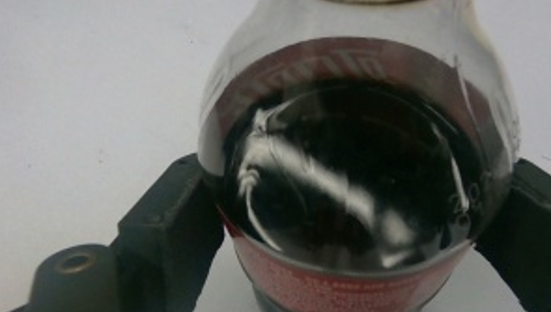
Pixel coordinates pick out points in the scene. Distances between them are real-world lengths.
Euclidean distance point column 339, row 185 to point column 159, row 241 = 1.3 inches
est. distance point column 25, row 42 to point column 301, row 210 = 10.9 inches
point column 339, row 185 camera range = 2.7 inches
depth of point column 284, row 202 = 2.8 inches
depth order point column 25, row 42 vs point column 301, row 210 - farther = point column 25, row 42
